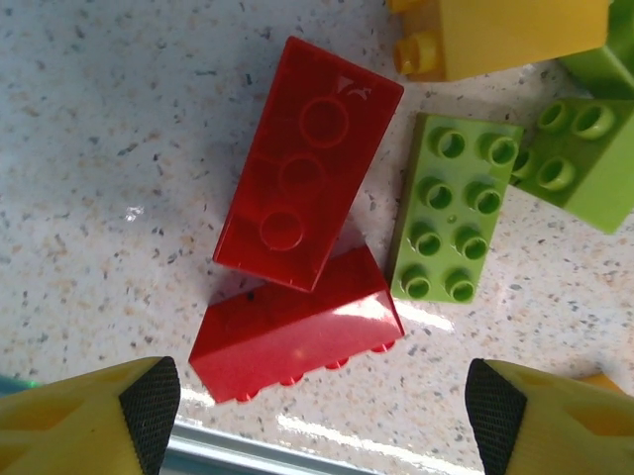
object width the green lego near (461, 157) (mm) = 32
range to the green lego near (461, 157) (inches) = 4.6
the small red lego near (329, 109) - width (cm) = 3.1
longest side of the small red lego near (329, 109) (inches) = 2.5
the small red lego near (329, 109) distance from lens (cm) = 9.9
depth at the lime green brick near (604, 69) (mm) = 104
